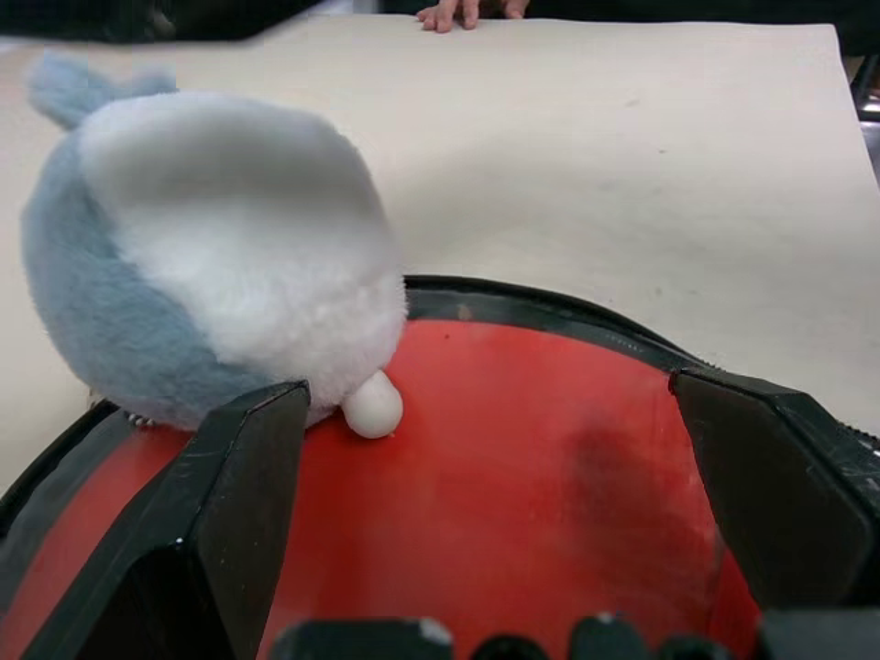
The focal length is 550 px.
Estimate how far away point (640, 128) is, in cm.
29.6
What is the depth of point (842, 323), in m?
0.181
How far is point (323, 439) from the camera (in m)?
0.131
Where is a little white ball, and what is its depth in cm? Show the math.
Pixel: (373, 406)
Edges: (352, 428), (398, 391)
Size in pixels = sqrt((398 - 352)^2 + (428 - 391)^2) = 59 px
Real size ≈ 1.4 cm
Distance = focal length * real size / size in pixels = 550 * 1.4 / 59 = 13.1 cm
